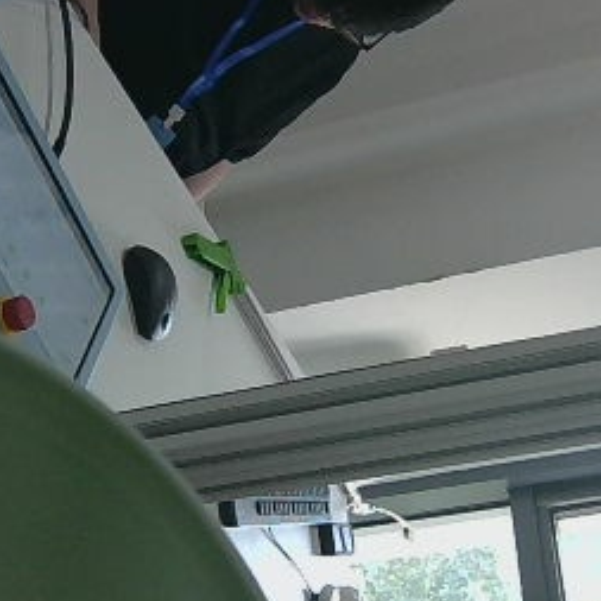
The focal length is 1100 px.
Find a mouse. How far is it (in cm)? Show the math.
Location: (148, 274)
Opposite edges: (143, 246), (162, 339)
Span in pixels = √((162 − 143)² + (339 − 246)²) = 95 px
True span ≈ 10.6 cm
Distance = focal length × true span / span in pixels = 1100 × 10.6 / 95 = 122.7 cm
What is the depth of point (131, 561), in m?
0.203
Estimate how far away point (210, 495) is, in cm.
57.9
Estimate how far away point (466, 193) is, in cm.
254.1
